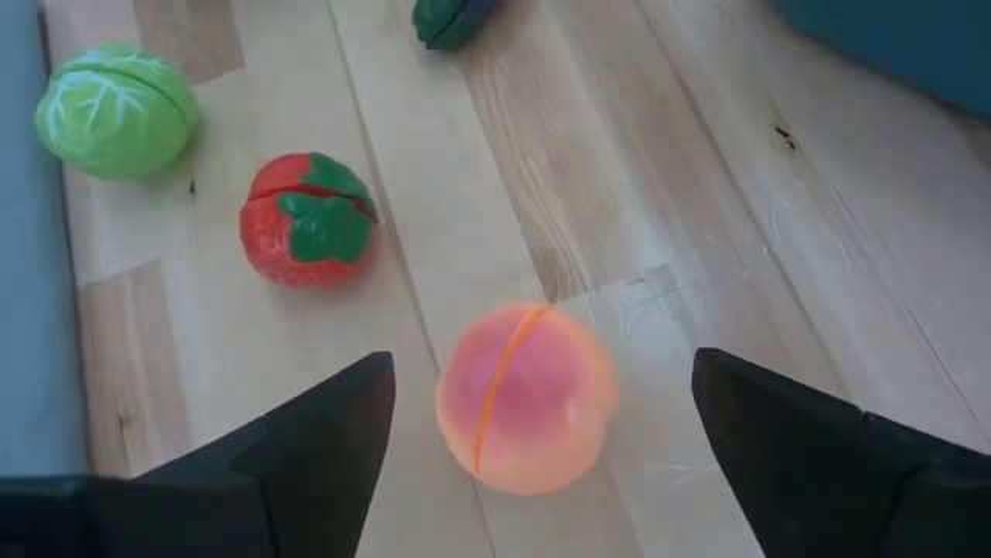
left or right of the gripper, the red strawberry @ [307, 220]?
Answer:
With the gripper as reference, the red strawberry @ [307, 220] sits to the left.
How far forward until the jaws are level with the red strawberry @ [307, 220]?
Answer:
The remaining forward travel before the fingers are even with the red strawberry @ [307, 220] is 0.055 meters.
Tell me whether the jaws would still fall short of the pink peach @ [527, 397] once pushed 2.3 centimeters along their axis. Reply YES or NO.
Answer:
NO
